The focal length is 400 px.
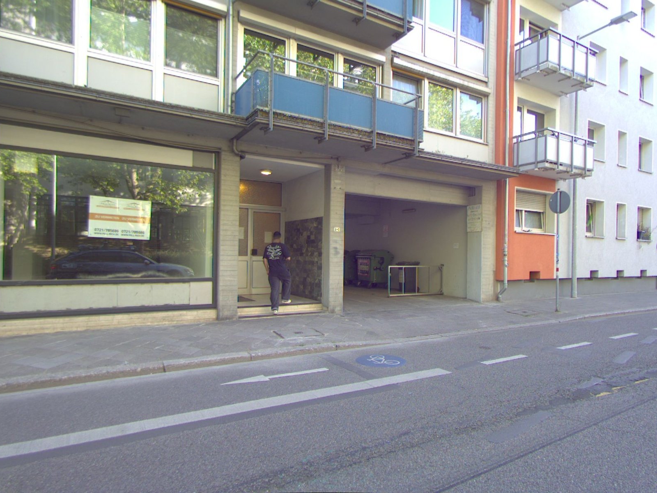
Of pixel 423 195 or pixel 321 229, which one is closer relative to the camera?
pixel 321 229

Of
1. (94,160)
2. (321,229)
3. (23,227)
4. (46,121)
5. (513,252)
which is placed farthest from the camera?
(513,252)

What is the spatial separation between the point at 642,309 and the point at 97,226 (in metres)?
13.9

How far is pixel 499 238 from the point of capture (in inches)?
483

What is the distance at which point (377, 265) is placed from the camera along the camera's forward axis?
15250 millimetres

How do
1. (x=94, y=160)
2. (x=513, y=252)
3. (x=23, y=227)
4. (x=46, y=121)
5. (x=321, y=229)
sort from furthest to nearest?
(x=513, y=252)
(x=23, y=227)
(x=321, y=229)
(x=94, y=160)
(x=46, y=121)

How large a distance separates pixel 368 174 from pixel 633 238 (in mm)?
12888

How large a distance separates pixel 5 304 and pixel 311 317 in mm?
5299

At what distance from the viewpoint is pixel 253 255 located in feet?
36.3

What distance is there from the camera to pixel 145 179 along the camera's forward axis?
9475mm

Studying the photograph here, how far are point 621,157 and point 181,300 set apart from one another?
56.6 feet

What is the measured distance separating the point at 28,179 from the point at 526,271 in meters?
15.0

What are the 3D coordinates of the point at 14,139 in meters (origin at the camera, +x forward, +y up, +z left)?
(6.56, 1.67, 5.09)

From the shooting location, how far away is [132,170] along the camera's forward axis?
27.2 ft

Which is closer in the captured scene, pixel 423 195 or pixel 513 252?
pixel 423 195

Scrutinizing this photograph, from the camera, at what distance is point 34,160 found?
7608mm

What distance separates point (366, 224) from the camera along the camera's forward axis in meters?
17.3

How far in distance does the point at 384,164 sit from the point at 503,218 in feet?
14.6

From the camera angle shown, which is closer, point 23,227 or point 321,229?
point 321,229

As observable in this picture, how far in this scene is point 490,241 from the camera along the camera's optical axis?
12340mm

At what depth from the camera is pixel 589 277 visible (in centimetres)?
1525

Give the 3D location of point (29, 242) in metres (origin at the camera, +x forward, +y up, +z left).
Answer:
(11.00, 0.10, 8.13)

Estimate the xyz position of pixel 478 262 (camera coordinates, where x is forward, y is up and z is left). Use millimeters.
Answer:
(12110, -463, -4500)
